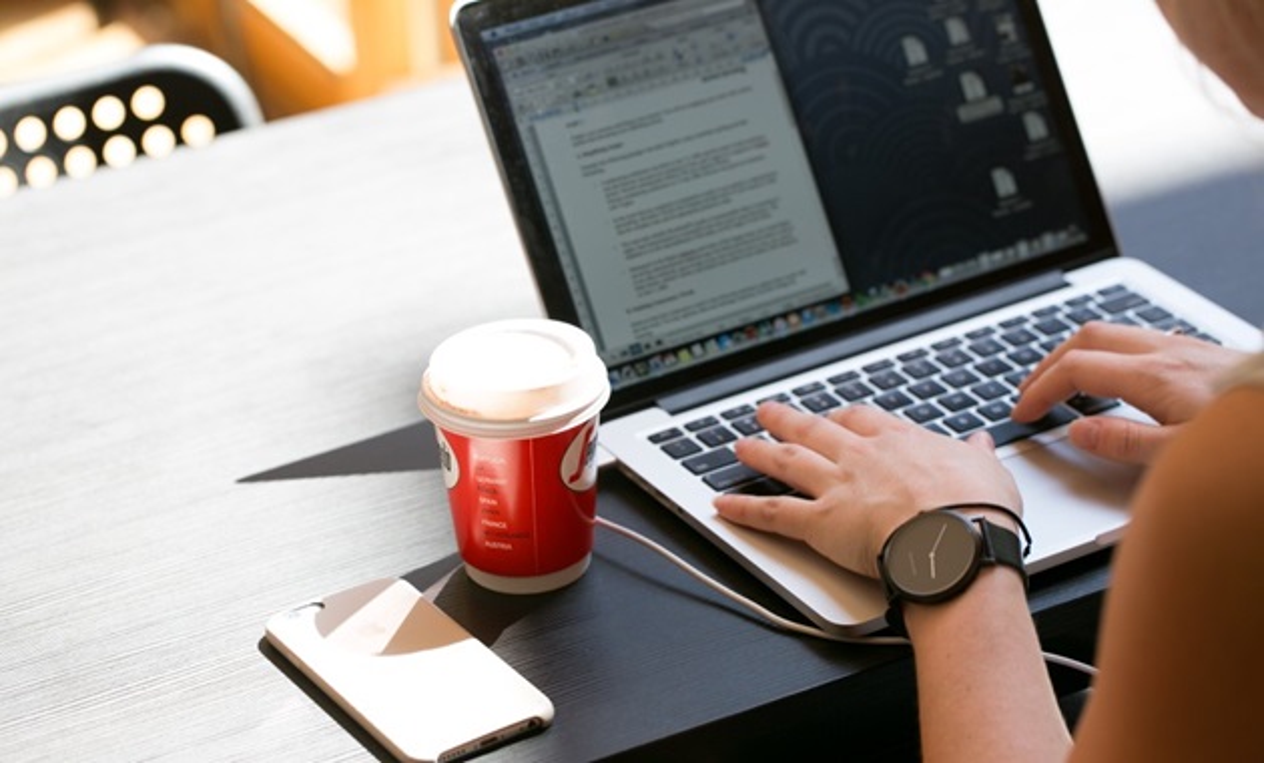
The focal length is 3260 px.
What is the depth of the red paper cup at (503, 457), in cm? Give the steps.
Edge pixels: (514, 318), (514, 593)
True size ≈ 11.6 cm
Size in the image = 593 - 318 = 275 px
Distance from the camera = focal length · true size / size in the image = 3260 · 11.6 / 275 = 137.5 cm
